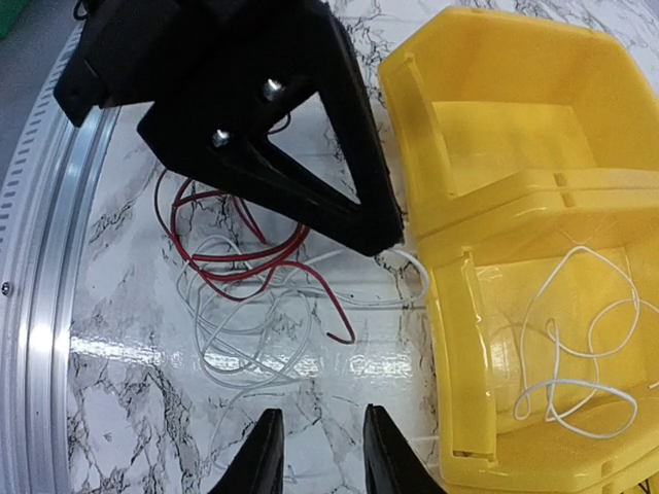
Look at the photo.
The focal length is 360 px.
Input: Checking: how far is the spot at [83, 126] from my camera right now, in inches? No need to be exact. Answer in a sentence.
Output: From the lens, the spot at [83, 126] is about 10 in away.
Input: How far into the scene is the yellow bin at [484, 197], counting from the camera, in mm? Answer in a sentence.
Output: The yellow bin at [484, 197] has a depth from the camera of 141 mm.
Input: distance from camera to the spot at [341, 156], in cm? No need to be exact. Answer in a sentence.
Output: From the lens, the spot at [341, 156] is about 22 cm away.
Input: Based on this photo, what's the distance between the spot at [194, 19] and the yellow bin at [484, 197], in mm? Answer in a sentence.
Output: Taking depth into account, the spot at [194, 19] and the yellow bin at [484, 197] are 128 mm apart.
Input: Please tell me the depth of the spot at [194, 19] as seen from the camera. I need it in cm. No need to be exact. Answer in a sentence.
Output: From where the picture was taken, the spot at [194, 19] is about 6 cm away.
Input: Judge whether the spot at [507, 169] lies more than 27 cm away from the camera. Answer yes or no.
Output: No
